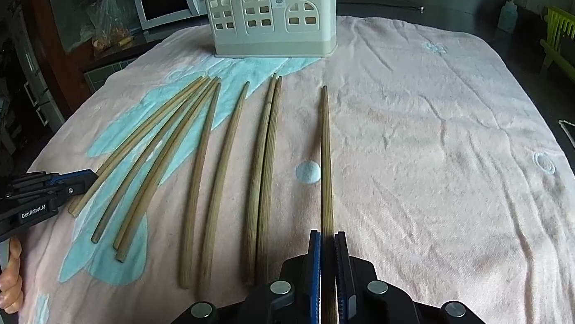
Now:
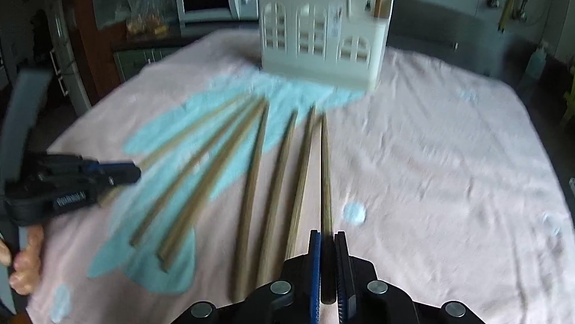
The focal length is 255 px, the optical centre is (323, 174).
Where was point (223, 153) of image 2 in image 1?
[174, 136]
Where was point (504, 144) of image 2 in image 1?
[478, 87]
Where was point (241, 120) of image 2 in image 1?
[193, 103]
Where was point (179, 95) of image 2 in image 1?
[137, 94]
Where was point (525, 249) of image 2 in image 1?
[519, 191]
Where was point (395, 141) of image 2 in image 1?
[353, 95]
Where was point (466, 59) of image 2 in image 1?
[432, 19]
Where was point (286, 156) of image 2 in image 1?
[234, 127]
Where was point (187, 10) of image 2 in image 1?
[149, 18]
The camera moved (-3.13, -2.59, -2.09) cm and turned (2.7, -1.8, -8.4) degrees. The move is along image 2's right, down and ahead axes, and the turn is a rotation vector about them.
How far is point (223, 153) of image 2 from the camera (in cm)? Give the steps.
In image 1: (174, 136)
Lens distortion: too large to triangulate
Depth ≈ 24.5 cm
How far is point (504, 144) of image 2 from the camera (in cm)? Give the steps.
In image 1: (478, 87)
Lens distortion: too large to triangulate
Depth ≈ 28.9 cm
